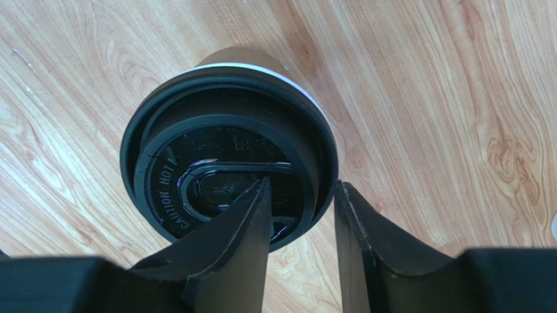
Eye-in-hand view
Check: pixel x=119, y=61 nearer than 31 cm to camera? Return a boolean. True
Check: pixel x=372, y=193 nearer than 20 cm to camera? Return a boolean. False
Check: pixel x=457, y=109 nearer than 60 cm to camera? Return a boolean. True
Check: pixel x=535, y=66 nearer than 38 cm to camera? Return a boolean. True
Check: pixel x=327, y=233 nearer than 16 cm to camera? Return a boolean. False
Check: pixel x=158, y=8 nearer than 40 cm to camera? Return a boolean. True
